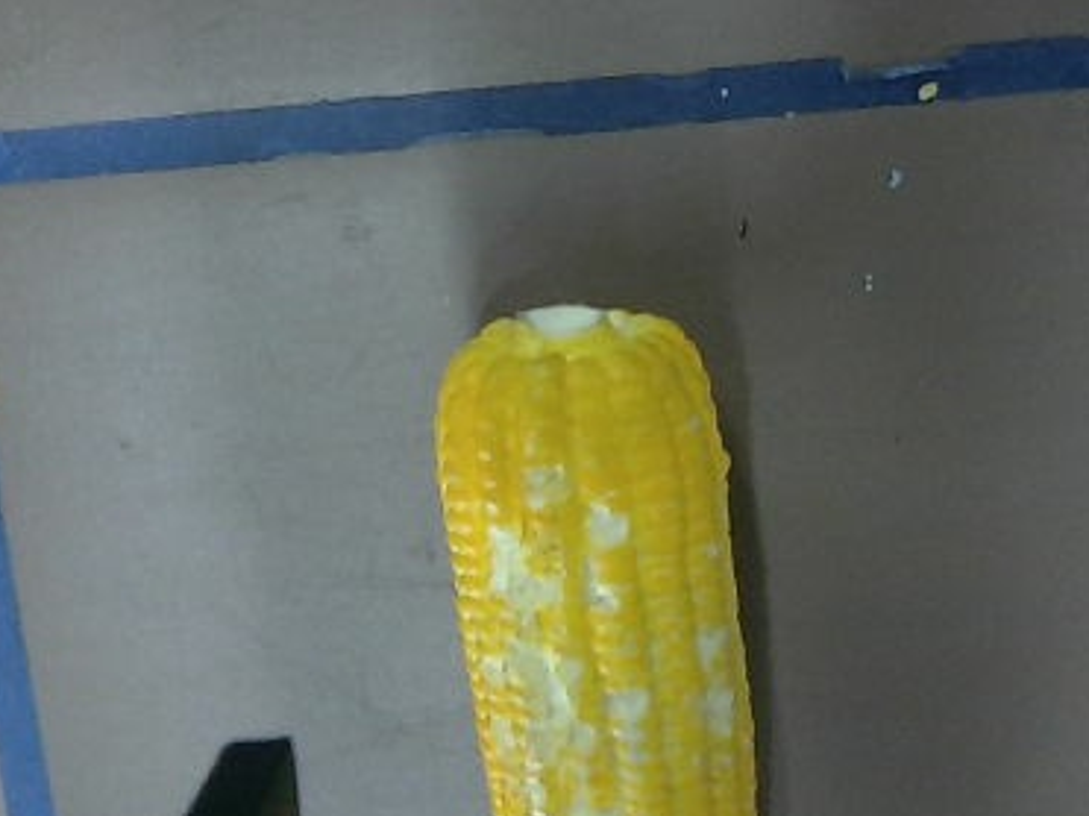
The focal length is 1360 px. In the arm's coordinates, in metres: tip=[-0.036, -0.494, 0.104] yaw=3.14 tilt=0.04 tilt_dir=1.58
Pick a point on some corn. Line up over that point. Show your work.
Corn: at (579, 435)
Spot straight below the gripper: (676, 568)
Offset right in the picture ≈ -0.015 m
Offset up in the picture ≈ 0.023 m
Picture right, in the arm's axes = (cos(yaw), sin(yaw)) = (cos(3.14), sin(3.14)) = (-1.000, 0.002)
Picture up, in the arm's axes = (-sin(yaw), cos(yaw)) = (-0.002, -1.000)
Move = offset right × picture right + offset up × picture up = -0.015 × (-1.000, 0.002) + 0.023 × (-0.002, -1.000) = (0.015, -0.023) m
New position = tip + move = (-0.036, -0.494) + (0.015, -0.023) = (-0.021, -0.517) m
Length of the move = √(0.015² + (-0.023)²) = 0.027 m
Lined up already (within 0.02 m)? 0.027 ≥ 0.02, so no
